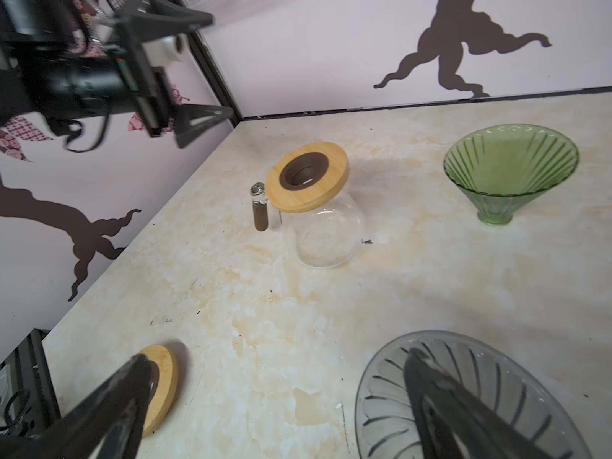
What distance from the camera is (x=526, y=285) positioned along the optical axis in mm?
271

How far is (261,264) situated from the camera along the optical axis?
1.311 feet

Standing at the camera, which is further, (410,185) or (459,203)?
(410,185)

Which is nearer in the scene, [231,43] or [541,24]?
[541,24]

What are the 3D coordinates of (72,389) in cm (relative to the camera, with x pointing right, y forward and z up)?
(-37.2, 37.7, -24.0)

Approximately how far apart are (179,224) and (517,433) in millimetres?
594

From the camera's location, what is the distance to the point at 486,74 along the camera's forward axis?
45.6 centimetres

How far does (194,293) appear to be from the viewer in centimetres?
41.0

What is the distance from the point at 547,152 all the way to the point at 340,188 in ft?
0.618

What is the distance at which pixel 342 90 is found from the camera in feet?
1.952

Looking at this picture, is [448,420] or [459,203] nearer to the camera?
[448,420]

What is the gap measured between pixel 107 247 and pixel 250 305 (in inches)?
19.49

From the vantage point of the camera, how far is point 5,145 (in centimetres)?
42.2

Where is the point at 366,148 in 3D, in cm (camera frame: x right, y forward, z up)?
(10.7, 47.8, 13.8)

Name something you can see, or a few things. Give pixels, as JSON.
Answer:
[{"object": "grey glass dripper", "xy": [509, 383]}, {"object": "green glass dripper", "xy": [508, 170]}]

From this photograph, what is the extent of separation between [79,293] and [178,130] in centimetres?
54.9

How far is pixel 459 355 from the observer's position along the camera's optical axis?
190mm

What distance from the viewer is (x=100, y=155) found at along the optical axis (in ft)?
1.806
